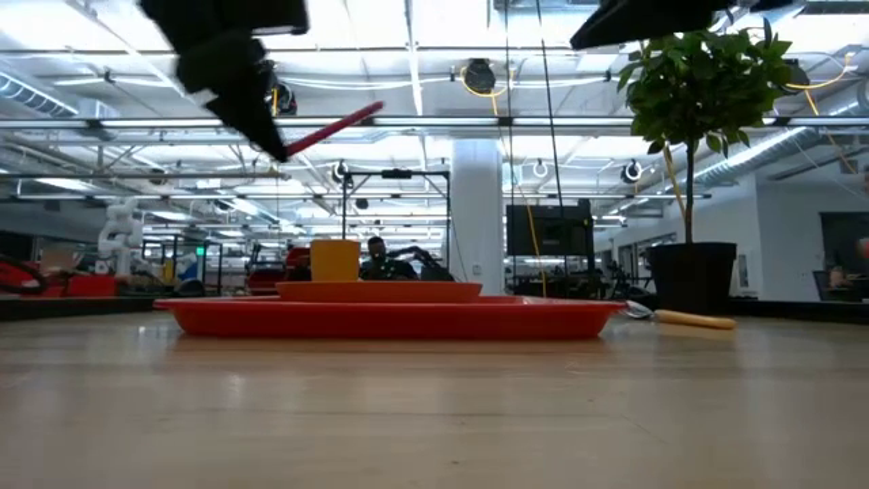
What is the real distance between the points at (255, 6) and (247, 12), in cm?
0.8
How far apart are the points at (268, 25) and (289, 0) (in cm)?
2.5
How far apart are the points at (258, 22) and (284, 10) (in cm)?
2.2
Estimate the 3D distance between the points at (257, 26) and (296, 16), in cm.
3.1
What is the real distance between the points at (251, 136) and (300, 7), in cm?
10.9
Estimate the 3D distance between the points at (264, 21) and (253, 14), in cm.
0.9
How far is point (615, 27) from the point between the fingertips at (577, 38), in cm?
2.6
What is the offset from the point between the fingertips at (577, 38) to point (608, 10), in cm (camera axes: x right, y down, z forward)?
1.6, -1.1, -1.8
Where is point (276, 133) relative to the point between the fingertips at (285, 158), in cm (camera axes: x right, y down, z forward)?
-0.1, -1.6, -2.2
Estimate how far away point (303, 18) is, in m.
0.351
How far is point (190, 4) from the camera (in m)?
0.321
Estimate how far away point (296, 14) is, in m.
0.348
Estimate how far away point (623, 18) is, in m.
0.310
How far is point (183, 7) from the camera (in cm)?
32.0
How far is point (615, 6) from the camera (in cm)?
30.7
